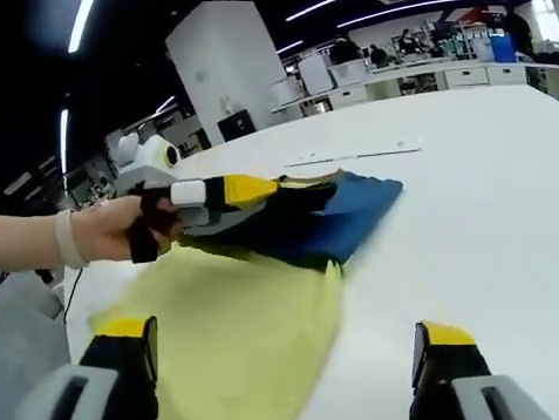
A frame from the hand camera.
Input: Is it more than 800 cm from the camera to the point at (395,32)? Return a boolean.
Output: False
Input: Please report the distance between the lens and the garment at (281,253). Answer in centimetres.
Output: I'd say 24.9 cm.
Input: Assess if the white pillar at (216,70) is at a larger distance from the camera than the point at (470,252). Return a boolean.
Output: True
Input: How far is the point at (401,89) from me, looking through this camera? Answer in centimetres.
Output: 386.4 cm from the camera.
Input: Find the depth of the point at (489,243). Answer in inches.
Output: Approximately 5.9 in.
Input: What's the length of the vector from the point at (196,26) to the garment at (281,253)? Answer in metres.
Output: It's about 3.397 m.
